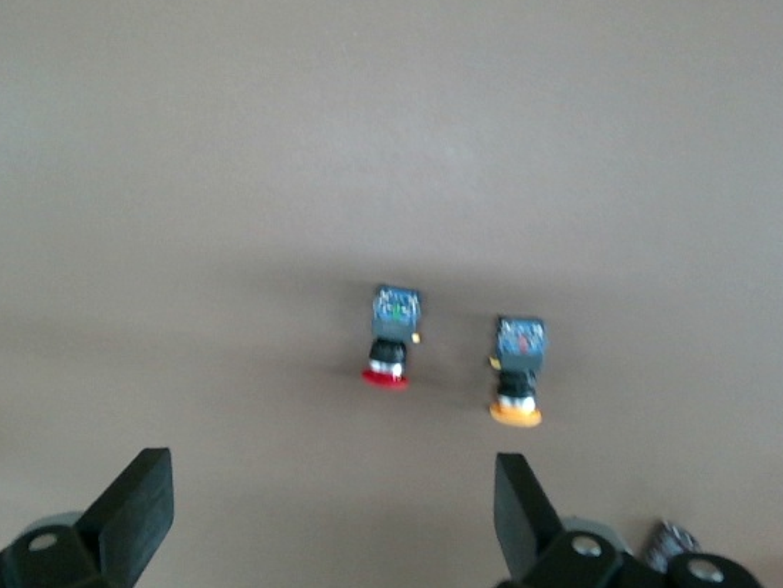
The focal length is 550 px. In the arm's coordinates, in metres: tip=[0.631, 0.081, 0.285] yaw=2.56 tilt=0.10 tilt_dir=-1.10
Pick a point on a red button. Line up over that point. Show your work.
Red button: pixel (390, 336)
Spot straight below the gripper: (387, 320)
Offset right in the image ≈ 0.002 m
Offset up in the image ≈ -0.013 m
Image right, in the arm's axes = (cos(yaw), sin(yaw)) = (cos(2.56), sin(2.56)) = (-0.836, 0.549)
Image up, in the arm's axes = (-sin(yaw), cos(yaw)) = (-0.549, -0.836)
Move = offset right × image right + offset up × image up = 0.002 × (-0.836, 0.549) + (-0.013) × (-0.549, -0.836) = (0.005, 0.012) m
Target = tip + move = (0.631, 0.081) + (0.005, 0.012) = (0.636, 0.093) m
Distance to move = √(0.005² + 0.012²) = 0.013 m
Already lined up (within 0.02 m)? 0.013 < 0.02, so yes
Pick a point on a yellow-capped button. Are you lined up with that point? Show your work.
Yellow-capped button: pixel (520, 369)
Spot straight below the gripper: (387, 320)
Offset right in the image ≈ 0.100 m
Offset up in the image ≈ -0.039 m
Image right, in the arm's axes = (cos(yaw), sin(yaw)) = (cos(2.56), sin(2.56)) = (-0.836, 0.549)
Image up, in the arm's axes = (-sin(yaw), cos(yaw)) = (-0.549, -0.836)
Move = offset right × image right + offset up × image up = 0.100 × (-0.836, 0.549) + (-0.039) × (-0.549, -0.836) = (-0.062, 0.088) m
Target = tip + move = (0.631, 0.081) + (-0.062, 0.088) = (0.569, 0.169) m
Distance to move = √((-0.062)² + 0.088²) = 0.108 m
Lined up (within 0.02 m)? 0.108 ≥ 0.02, so no
